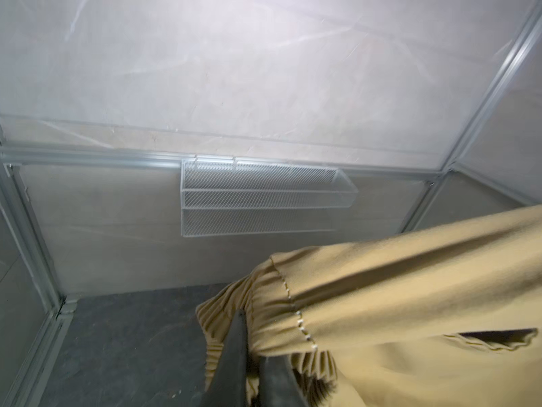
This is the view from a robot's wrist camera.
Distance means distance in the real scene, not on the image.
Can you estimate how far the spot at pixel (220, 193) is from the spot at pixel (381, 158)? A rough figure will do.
Somewhere around 52 cm.

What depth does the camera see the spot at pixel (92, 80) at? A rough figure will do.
I'd estimate 39 cm.

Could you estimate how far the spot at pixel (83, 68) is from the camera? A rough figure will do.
Maybe 38 cm.

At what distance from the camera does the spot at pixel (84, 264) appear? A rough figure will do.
60 cm from the camera.

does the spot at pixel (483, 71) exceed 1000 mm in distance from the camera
no

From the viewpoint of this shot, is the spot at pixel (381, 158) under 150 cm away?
yes

